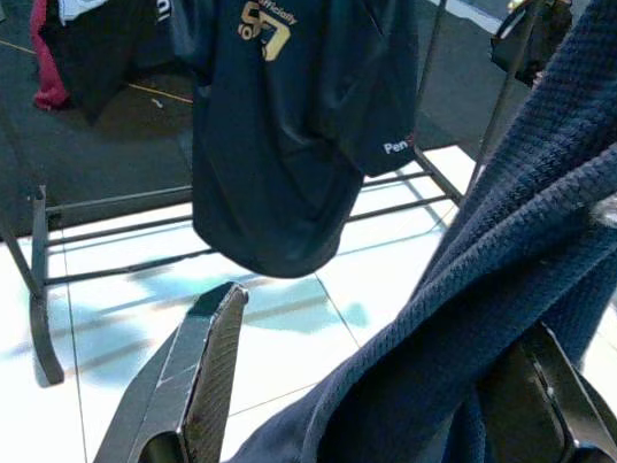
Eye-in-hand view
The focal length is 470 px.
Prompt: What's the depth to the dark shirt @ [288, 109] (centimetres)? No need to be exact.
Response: 67 cm

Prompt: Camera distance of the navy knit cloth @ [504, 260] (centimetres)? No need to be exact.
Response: 7 cm

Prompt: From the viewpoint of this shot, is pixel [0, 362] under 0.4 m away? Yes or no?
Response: no

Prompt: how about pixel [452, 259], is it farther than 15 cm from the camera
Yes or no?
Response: no

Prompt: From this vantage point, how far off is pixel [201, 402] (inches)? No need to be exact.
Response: 3 in

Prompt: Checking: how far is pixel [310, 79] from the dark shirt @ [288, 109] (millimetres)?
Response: 52 mm

